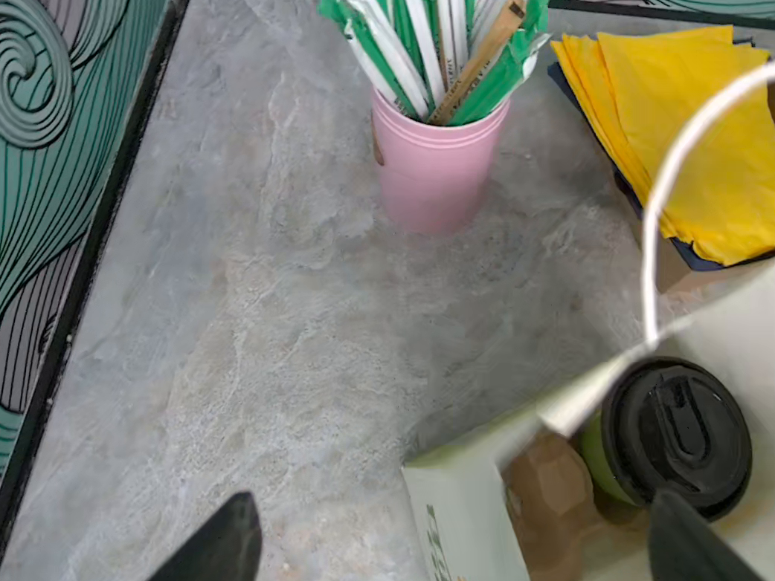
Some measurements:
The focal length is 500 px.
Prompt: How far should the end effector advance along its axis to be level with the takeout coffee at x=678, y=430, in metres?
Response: Estimated 0.143 metres.

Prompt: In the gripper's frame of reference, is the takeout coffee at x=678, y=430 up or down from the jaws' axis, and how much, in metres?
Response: Move the gripper 0.136 metres down.

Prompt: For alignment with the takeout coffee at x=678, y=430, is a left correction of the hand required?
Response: no

